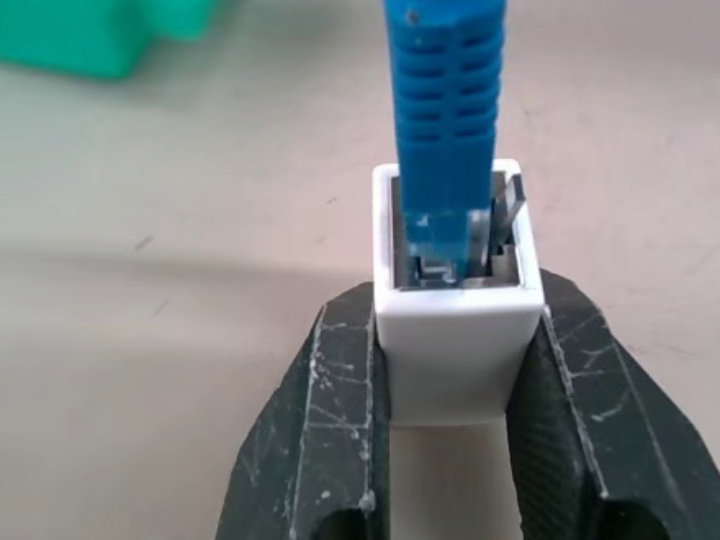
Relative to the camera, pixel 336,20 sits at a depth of 5.8 in.
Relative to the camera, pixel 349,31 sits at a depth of 5.7 in.
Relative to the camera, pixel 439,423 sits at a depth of 3.5 in.
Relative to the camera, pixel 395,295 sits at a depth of 2.9 in.
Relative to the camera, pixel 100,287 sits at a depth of 4.3 in.
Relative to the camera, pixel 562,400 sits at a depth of 2.6 in.
